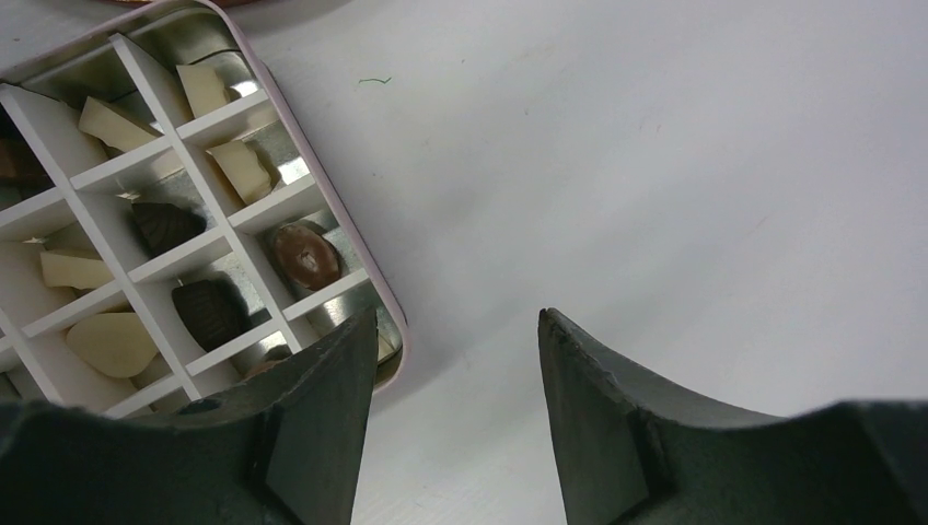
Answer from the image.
The white divider grid, relative to the gripper: left side or right side?
Looks like left.
Is the dark chocolate at column 204, row 303 rightward of where the gripper currently is?
No
What is the projected distance from the fingertips to the white divider grid along the approach direction?
Around 64 millimetres to go.
